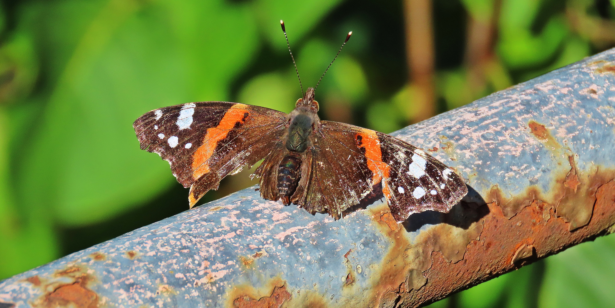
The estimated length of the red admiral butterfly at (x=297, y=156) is 58 millimetres.
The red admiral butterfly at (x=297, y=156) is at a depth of 117 millimetres.
